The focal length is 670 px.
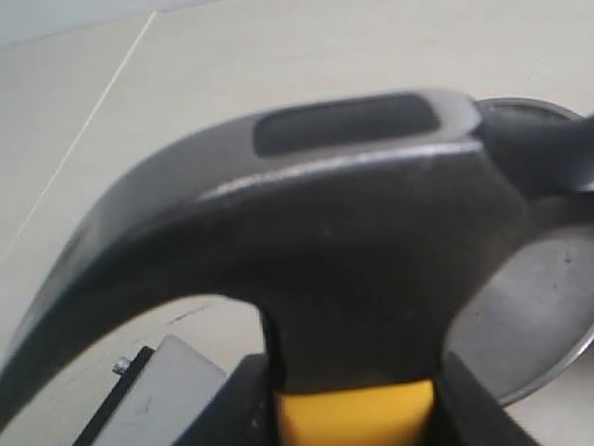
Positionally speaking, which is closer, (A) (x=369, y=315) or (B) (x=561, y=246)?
(A) (x=369, y=315)

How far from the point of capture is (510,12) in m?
0.47

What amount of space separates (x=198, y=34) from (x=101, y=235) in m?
0.74

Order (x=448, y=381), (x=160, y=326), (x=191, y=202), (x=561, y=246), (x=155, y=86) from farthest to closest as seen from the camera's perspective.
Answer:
(x=155, y=86) → (x=160, y=326) → (x=561, y=246) → (x=448, y=381) → (x=191, y=202)

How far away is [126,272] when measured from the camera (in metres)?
0.08

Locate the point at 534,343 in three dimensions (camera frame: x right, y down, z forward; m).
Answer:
(0.117, 0.059, 0.325)

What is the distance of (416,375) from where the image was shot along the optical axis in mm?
92

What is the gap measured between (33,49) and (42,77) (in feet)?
0.42

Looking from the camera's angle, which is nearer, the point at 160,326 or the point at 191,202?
the point at 191,202

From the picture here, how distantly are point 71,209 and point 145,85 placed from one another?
16.8cm

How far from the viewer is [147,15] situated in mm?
907

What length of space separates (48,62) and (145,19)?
0.24 m

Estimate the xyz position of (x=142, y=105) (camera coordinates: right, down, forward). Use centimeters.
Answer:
(-17.6, -13.4, 78.1)

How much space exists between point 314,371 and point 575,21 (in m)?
0.40

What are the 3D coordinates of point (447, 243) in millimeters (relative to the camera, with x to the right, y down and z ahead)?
(17, 2, 77)

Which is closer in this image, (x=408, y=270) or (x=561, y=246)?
(x=408, y=270)

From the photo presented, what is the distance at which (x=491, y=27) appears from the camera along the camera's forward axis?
47.0cm

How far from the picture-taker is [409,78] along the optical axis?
1.644 feet

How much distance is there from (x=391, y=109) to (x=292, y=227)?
18 mm

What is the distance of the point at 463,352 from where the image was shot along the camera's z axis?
0.35 m

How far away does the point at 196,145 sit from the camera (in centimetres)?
8.0

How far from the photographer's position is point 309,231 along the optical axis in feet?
0.25

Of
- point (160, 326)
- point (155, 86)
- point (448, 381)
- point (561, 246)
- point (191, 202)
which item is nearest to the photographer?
point (191, 202)
